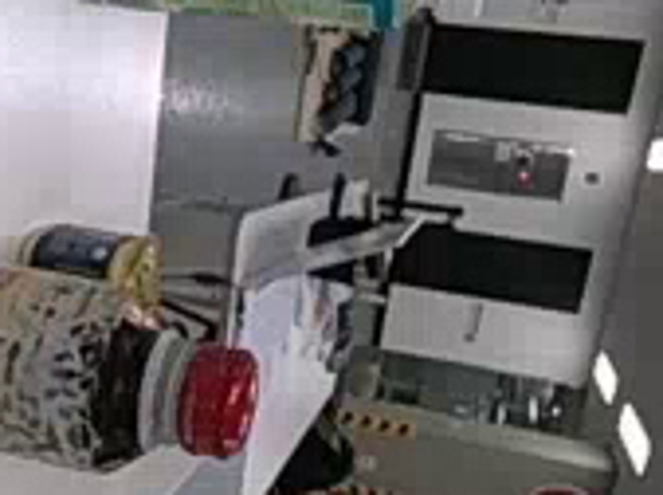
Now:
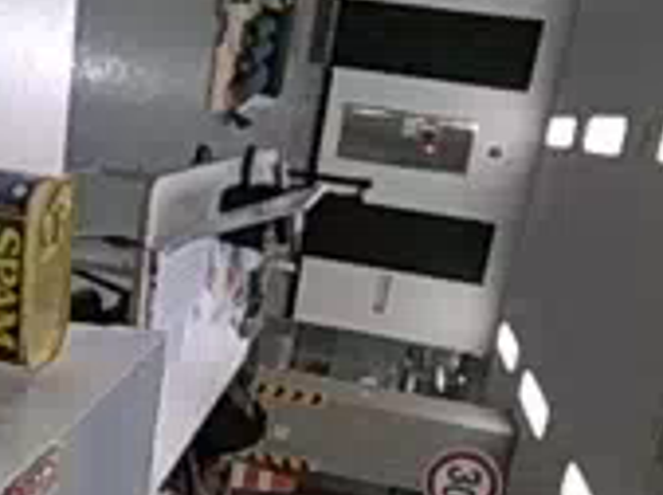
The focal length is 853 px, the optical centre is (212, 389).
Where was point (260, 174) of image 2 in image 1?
[350, 207]
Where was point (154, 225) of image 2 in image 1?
[242, 262]
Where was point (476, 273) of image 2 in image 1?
[572, 301]
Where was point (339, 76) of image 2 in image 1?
[429, 103]
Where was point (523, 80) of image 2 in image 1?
[622, 103]
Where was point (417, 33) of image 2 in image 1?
[510, 57]
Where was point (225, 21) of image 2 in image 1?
[313, 51]
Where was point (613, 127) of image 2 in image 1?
out of view
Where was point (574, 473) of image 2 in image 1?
out of view
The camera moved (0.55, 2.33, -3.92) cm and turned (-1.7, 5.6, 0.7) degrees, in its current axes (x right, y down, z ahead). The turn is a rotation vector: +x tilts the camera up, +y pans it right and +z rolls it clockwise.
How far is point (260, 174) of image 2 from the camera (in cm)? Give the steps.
In image 1: (350, 207)
Lens distortion: small
Corrected for the turn = (350, 207) rotated by (1.7, -5.6, -0.7) degrees = (264, 181)
Shift in y = 181 - 174 = 7 px, too small to triangulate
Depth by eye ≈ 176.8 cm
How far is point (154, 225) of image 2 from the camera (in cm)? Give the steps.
In image 1: (242, 262)
Lens distortion: small
Corrected for the turn = (242, 262) rotated by (1.7, -5.6, -0.7) degrees = (157, 236)
Shift in y = 236 - 225 = 11 px
Pixels from centre = 236 - 389 = -153 px
Depth = (focal length × move down - pixels from centre × move ahead) / shift = (853 × 2.33 - (-153) × (-3.92)) / 11 = (1987.49 - 599.76) / 11 = 1387.73 / 11 = 126.2 cm
